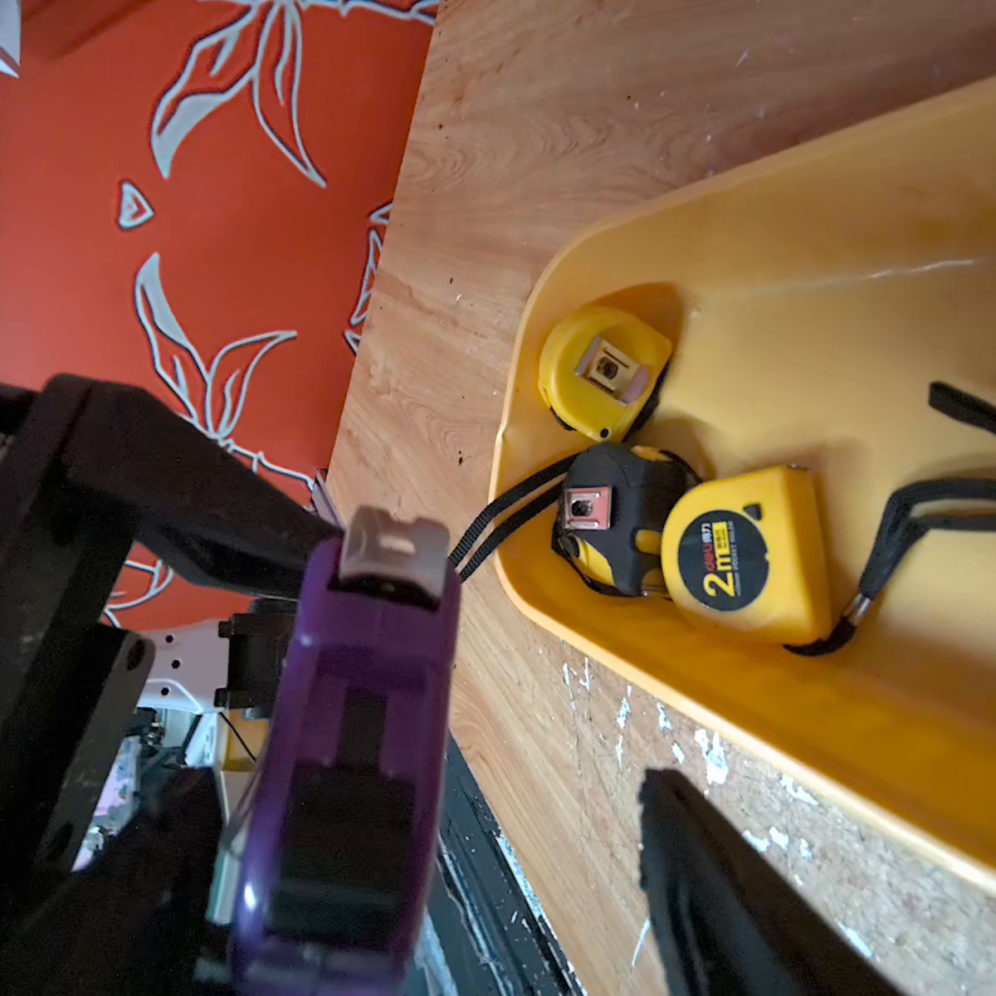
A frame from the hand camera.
[INFO] the storage box @ (951,285) forward offset from the jaw tips along the gripper's pointing direction: 13 cm
[INFO] gripper line-up move for the storage box @ (951,285): 17 cm right, 6 cm up
